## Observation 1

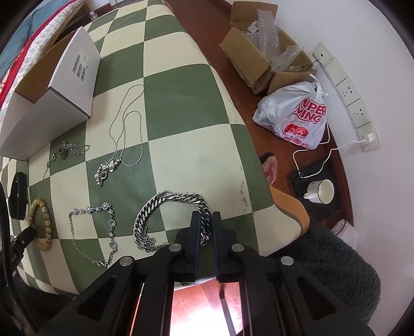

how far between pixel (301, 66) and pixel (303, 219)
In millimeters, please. They're about 564 millimetres apart.
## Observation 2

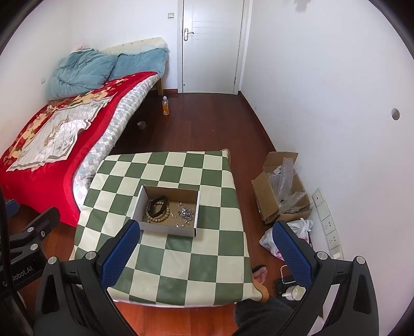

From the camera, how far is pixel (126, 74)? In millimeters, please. About 1522 millimetres from the camera.
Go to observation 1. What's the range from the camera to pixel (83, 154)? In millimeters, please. Somewhere near 133 millimetres.
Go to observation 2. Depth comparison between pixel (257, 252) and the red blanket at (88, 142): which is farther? Pixel (257, 252) is further.
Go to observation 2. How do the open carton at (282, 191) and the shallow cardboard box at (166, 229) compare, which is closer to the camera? Pretty sure it's the shallow cardboard box.
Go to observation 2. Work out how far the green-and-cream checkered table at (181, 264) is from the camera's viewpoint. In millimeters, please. Depth: 385 millimetres.
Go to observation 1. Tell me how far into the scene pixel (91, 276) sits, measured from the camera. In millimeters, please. The camera is 118 millimetres from pixel (91, 276).
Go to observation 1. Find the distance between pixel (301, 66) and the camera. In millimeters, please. It's roughly 403 millimetres from the lens.
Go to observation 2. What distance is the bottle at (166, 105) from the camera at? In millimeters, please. Approximately 1664 millimetres.
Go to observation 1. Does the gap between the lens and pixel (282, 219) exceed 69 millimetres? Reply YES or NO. YES
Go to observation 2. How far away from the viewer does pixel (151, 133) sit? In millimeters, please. 1493 millimetres from the camera.
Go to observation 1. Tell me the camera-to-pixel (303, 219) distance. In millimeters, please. The depth is 171 millimetres.
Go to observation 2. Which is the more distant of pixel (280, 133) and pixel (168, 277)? The farther one is pixel (280, 133).
